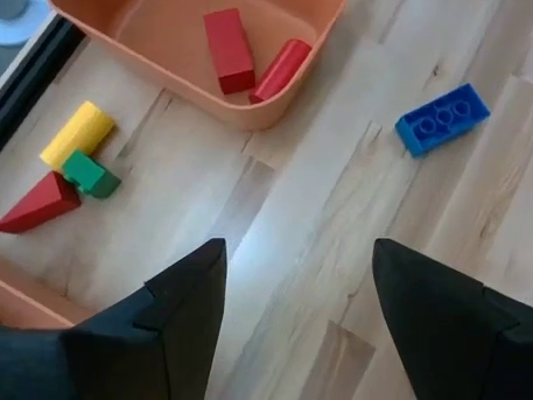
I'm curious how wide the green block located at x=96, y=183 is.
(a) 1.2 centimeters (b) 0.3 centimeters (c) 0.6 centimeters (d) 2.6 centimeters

d

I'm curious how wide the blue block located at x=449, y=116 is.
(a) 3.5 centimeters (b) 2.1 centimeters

a

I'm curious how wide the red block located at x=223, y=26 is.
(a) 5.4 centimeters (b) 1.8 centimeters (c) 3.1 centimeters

c

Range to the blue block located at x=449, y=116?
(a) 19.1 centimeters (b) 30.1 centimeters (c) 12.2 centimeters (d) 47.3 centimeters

b

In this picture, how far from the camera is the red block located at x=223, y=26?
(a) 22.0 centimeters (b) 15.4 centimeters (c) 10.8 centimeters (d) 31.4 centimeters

d

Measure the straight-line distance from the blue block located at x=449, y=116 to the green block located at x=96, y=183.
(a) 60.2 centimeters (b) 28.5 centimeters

b

